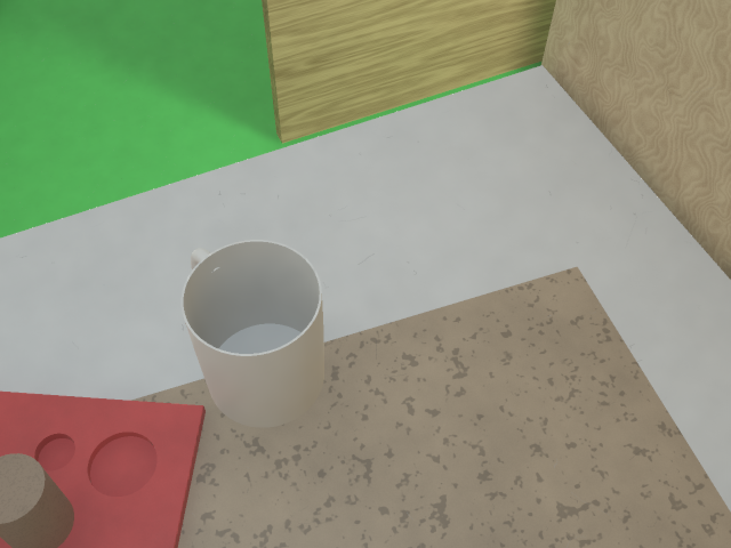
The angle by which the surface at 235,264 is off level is 90 deg.
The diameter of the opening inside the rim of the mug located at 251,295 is 8.1 cm.
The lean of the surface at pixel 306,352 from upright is 1 deg.
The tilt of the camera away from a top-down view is 36 deg.
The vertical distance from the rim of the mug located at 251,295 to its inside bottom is 9.5 cm.
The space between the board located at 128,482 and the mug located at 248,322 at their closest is 0.8 cm.
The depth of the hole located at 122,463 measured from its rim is 0.7 cm.
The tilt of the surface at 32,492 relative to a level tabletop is 0 deg.
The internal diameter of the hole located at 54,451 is 2.6 cm.
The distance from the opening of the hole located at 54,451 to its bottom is 0.8 cm.
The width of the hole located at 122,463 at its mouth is 4.4 cm.
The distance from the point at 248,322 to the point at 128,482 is 13.5 cm.
